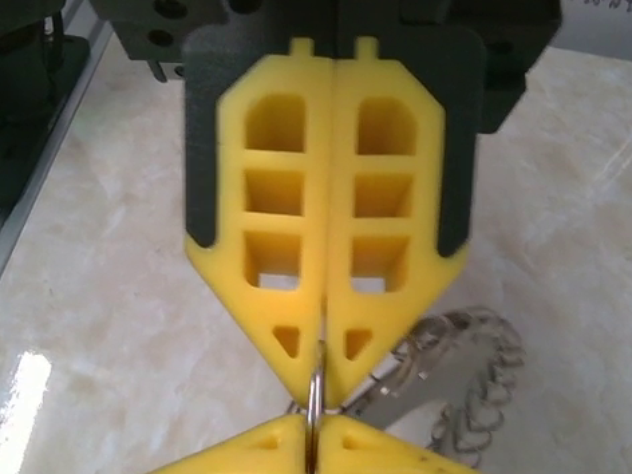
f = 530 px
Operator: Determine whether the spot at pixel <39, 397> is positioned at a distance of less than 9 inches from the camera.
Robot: nope
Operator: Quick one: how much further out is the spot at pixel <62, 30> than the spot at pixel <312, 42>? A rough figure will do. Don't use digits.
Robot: thirteen inches
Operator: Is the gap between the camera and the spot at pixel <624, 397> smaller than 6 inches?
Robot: nope
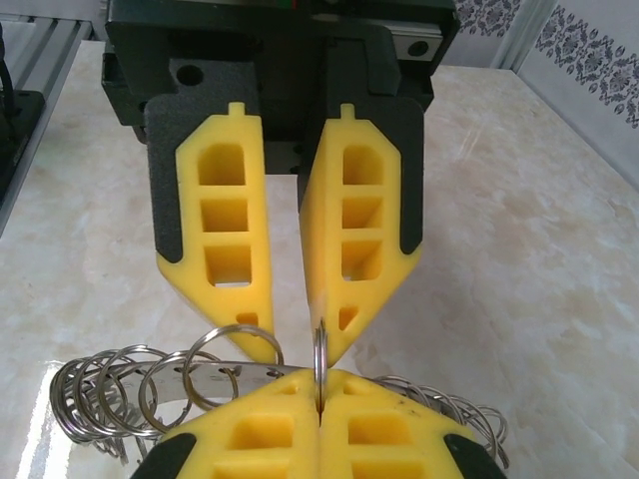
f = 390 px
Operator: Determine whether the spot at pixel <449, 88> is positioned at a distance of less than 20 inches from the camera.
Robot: nope
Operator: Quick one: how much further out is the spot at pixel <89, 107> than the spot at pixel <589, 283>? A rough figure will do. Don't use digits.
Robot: two inches
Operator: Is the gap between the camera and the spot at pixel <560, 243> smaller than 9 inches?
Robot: nope
